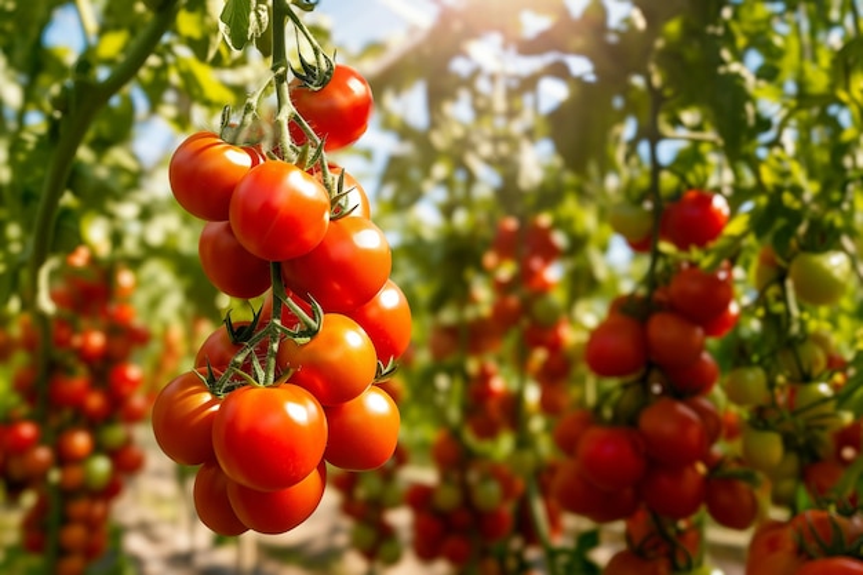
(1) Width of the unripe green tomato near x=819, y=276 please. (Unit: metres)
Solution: 0.043m.
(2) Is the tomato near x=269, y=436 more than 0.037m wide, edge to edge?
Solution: Yes.
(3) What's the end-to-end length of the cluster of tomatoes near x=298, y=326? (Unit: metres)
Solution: 0.213m.
